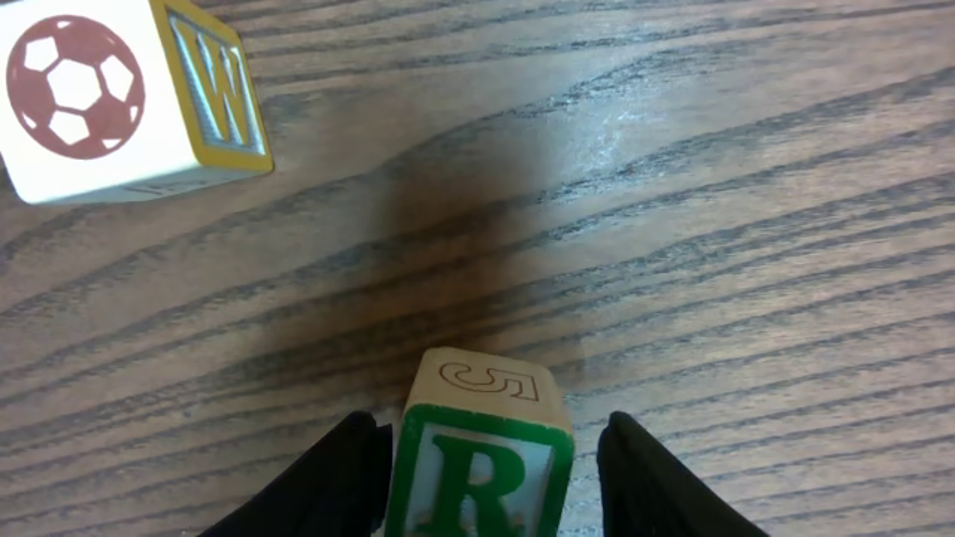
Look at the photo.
To center on the soccer ball at 75,90, the arm must translate left.
Looking through the wrist camera, the vertical separation between the gripper's forward line and the soccer ball at 75,90 is 6 centimetres up.
